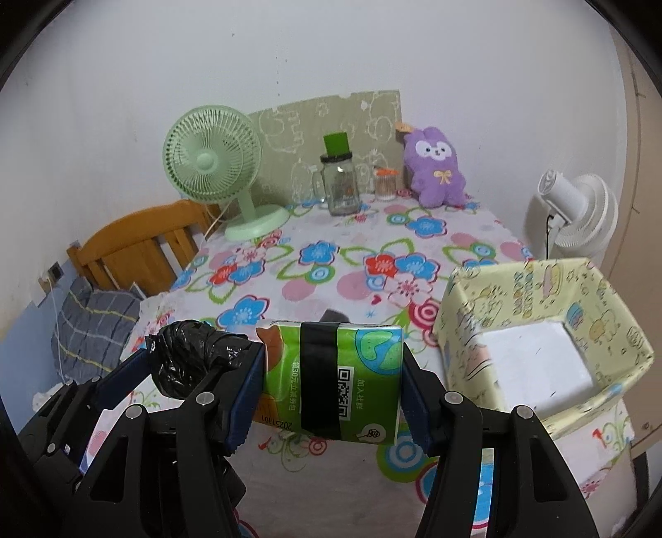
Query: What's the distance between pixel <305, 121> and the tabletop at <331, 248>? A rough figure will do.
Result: I'd say 367 mm.
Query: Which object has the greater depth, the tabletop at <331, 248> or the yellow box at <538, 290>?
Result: The tabletop, by depth.
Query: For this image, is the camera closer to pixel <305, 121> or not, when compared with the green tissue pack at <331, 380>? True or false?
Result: false
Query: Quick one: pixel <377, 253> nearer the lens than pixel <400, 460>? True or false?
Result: false
